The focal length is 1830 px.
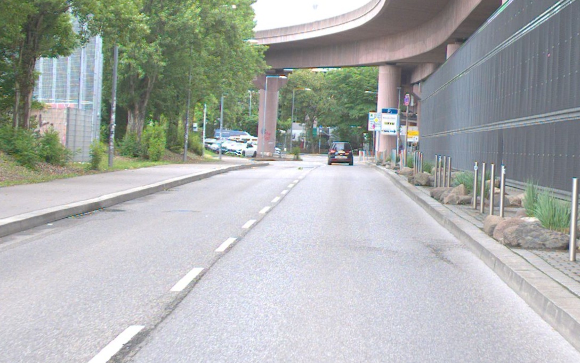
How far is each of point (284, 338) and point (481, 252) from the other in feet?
32.2

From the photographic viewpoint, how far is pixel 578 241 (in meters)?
21.8

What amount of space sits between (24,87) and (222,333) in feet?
165

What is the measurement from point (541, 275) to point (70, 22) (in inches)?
1714

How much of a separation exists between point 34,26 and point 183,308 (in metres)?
37.5

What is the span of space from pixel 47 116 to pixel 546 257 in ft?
134

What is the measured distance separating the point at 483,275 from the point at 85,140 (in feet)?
162

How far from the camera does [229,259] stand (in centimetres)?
2194

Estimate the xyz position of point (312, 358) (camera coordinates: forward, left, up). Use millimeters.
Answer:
(12428, -156, -1192)

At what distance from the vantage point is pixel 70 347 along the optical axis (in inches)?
517

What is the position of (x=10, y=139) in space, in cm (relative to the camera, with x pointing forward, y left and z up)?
(5932, 898, 135)

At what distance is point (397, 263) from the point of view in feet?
69.3

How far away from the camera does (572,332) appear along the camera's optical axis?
14.2 meters

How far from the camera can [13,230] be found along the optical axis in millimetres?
25878

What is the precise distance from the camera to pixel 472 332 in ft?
46.7

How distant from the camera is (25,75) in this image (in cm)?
6311

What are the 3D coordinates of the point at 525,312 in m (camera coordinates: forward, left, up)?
(15.88, -2.06, -1.13)

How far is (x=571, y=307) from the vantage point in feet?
48.0
